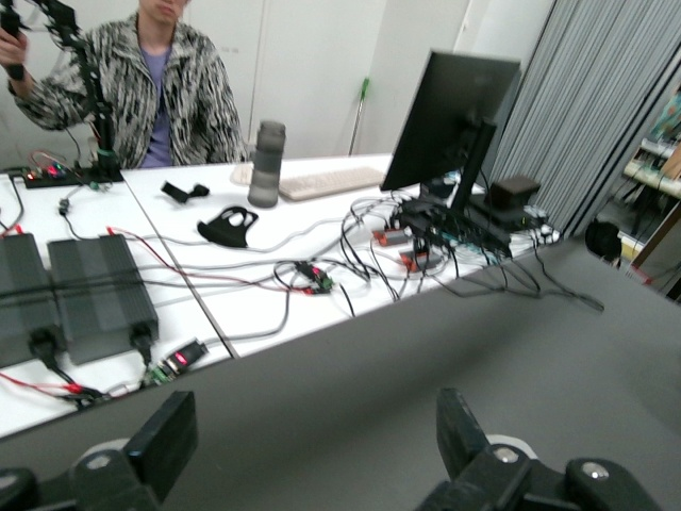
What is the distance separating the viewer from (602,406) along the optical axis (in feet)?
2.462

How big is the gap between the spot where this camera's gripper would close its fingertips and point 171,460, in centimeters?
5.6

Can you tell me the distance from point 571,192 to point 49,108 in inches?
93.48

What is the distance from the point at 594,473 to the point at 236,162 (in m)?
1.531

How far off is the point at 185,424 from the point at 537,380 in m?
0.769

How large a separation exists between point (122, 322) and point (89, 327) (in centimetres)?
4.1

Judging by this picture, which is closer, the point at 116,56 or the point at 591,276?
the point at 591,276

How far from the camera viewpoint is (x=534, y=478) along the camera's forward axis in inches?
3.94

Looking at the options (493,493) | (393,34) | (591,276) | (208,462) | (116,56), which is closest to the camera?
(493,493)

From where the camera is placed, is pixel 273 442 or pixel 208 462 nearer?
pixel 208 462

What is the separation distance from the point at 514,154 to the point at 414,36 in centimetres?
90.4

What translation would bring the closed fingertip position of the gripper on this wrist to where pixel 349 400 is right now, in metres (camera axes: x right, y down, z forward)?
(0.019, 0.155, 0.472)

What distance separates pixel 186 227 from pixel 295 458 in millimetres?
585

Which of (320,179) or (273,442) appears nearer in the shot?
(273,442)

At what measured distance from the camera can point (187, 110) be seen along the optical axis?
144.3cm

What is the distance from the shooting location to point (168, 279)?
772 mm

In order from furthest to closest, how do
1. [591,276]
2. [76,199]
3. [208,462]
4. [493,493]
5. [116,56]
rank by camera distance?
[116,56], [591,276], [76,199], [208,462], [493,493]

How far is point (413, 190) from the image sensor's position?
1.391 m

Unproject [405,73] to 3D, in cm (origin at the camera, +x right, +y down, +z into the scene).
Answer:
(36.0, -108.1, 238.5)

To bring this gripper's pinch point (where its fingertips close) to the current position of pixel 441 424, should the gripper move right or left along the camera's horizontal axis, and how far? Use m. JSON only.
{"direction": "right", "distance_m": 0.045}

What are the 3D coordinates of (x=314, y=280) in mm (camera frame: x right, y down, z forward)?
(-62, 43, 868)

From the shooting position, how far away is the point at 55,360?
0.561m

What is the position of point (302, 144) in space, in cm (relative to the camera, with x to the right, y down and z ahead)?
(-26.2, -73.5, 261.6)

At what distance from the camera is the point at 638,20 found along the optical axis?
6.249ft

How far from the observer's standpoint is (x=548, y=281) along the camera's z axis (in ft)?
3.562

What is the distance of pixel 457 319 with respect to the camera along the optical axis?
0.862 meters

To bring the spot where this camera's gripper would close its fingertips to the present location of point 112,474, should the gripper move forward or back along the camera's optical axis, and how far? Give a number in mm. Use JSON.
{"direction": "back", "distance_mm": 65}
